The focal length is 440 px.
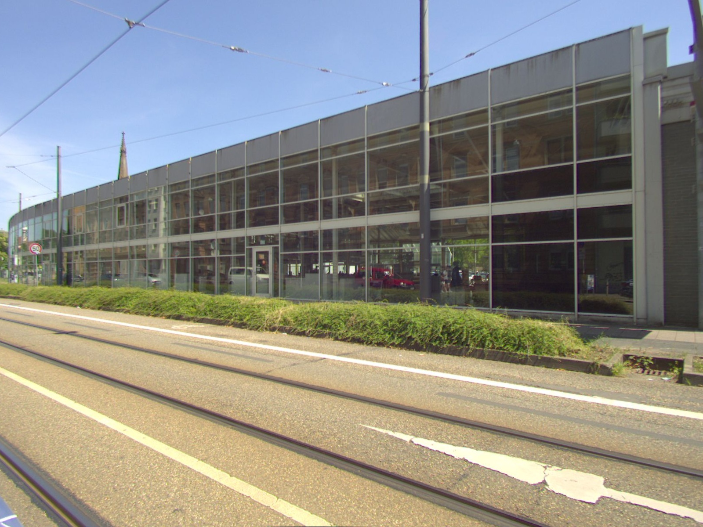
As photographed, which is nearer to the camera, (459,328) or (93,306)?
(459,328)

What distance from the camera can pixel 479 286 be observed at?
915 inches

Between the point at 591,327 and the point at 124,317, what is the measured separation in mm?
13998

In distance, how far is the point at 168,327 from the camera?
11946mm

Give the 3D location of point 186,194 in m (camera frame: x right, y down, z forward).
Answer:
(-10.19, -4.16, 26.35)

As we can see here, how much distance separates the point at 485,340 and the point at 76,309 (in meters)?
17.5

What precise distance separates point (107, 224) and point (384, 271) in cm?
2024

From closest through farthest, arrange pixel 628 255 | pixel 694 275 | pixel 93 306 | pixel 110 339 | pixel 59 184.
pixel 110 339, pixel 694 275, pixel 628 255, pixel 93 306, pixel 59 184

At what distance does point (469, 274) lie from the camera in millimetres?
40985

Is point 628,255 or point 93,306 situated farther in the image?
point 93,306

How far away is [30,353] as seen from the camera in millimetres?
7725

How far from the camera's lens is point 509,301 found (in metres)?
13.8

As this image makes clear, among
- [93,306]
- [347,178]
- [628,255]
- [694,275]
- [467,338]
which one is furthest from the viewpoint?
[347,178]

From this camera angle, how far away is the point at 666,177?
1074 centimetres

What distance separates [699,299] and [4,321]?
62.3 feet

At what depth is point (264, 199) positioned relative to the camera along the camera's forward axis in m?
29.7

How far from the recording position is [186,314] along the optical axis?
1356 centimetres

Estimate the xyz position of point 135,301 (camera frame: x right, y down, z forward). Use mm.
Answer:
(-8255, 1410, 16178)

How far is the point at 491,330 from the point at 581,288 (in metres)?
5.11

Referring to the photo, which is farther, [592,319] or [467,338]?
[592,319]

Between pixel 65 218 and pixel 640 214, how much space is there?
1380 inches

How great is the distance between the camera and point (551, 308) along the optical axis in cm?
1424

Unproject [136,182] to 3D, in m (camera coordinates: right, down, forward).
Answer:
(-12.75, -4.72, 25.15)
